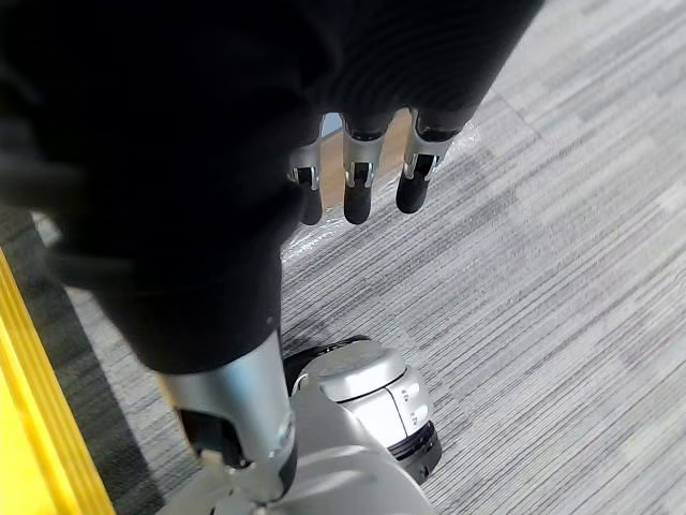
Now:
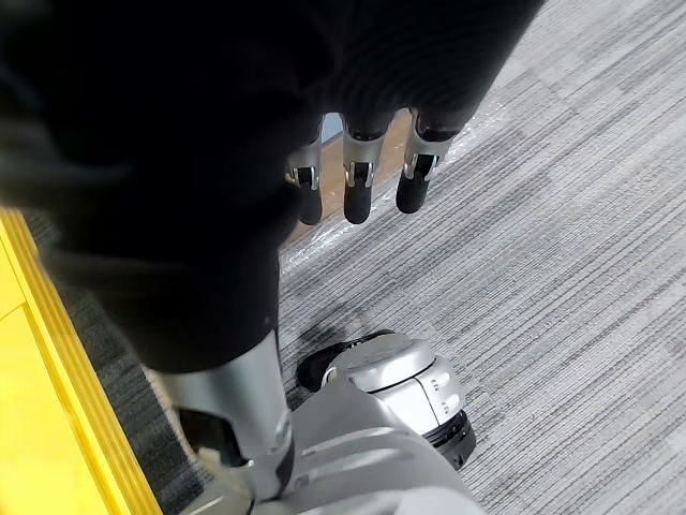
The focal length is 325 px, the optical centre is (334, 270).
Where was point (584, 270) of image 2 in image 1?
[547, 284]
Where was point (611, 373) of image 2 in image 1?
[570, 383]
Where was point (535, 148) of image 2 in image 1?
[503, 168]
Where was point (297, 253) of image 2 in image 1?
hidden
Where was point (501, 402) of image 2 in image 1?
[469, 409]
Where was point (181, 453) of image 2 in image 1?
[141, 460]
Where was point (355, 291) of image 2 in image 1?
[332, 296]
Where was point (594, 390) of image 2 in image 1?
[555, 398]
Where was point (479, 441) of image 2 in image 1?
[447, 448]
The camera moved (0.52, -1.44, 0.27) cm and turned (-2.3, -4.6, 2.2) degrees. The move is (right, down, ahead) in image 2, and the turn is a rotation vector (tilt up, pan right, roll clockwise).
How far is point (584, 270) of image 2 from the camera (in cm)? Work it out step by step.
Same point in image 1: (547, 284)
Lens distortion: small
Without the rotation = (547, 284) rotated by (2.3, 4.6, -2.2) degrees = (587, 262)
Disparity in y = 262 − 270 = -8 px, too small to triangulate
Depth by eye ≈ 54.4 cm
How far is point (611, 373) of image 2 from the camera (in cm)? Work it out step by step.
Same point in image 1: (570, 383)
Lens distortion: small
Without the rotation = (570, 383) rotated by (2.3, 4.6, -2.2) degrees = (613, 365)
Disparity in y = 365 − 373 = -8 px, too small to triangulate
Depth by eye ≈ 51.7 cm
